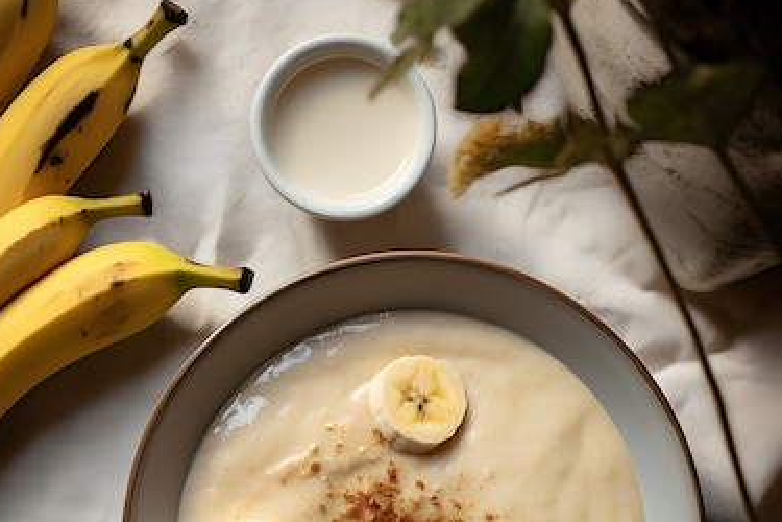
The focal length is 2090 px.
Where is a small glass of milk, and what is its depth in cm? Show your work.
Location: (343, 128)
Opposite edges: (272, 67), (411, 188)
Span in the image = √((411 − 272)² + (188 − 67)²) = 184 px
Actual span ≈ 6.1 cm
Depth = focal length × actual span ÷ span in the image = 2090 × 6.1 ÷ 184 = 69.3 cm
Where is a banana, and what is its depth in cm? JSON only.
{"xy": [55, 128], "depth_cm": 68.1}
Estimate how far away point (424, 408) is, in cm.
67.5
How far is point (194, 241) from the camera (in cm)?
70.5
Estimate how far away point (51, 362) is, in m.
0.684
